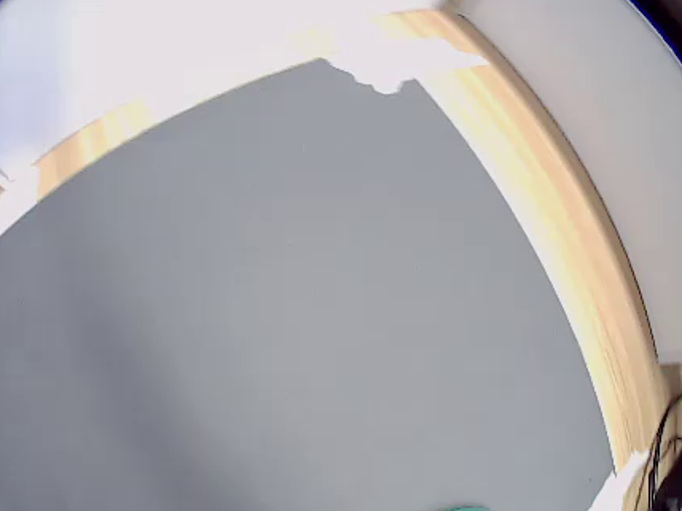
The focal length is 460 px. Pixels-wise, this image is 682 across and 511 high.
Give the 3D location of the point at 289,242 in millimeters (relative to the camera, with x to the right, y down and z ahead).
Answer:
(-24, -6, 214)

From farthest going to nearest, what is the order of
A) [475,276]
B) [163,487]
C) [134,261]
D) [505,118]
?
[505,118] → [475,276] → [134,261] → [163,487]

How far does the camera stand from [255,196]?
217 mm

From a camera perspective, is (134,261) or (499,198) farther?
(499,198)

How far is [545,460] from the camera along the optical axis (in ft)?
0.689

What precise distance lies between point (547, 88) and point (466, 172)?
0.121 m

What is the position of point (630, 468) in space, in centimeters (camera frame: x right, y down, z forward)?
(23.5, 15.2, 22.2)

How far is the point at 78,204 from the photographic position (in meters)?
0.200

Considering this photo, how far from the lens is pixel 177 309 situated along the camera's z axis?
0.644ft

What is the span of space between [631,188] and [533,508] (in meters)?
0.222

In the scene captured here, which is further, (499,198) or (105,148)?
(499,198)

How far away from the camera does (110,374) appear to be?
0.596 ft

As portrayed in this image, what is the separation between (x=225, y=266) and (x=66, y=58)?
14.7cm

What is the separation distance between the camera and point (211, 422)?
0.608 ft

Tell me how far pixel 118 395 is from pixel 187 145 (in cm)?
13.1

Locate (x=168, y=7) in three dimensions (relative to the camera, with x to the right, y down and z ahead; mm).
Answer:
(-81, -131, 162)

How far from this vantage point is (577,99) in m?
0.240

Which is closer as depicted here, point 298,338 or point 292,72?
point 298,338

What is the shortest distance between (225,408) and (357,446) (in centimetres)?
6.3

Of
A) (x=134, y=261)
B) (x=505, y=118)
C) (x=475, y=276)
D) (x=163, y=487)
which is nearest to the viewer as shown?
(x=163, y=487)

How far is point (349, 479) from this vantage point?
0.190 meters

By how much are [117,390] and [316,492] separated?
0.106 meters

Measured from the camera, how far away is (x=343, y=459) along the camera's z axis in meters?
0.192
